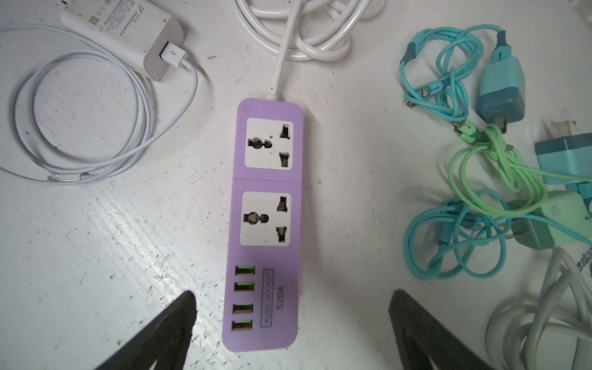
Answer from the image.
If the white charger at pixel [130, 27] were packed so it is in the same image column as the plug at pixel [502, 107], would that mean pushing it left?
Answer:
no
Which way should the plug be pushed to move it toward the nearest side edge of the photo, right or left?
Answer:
right
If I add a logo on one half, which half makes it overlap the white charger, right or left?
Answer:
left
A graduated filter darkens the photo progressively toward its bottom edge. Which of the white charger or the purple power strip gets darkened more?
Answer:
the purple power strip
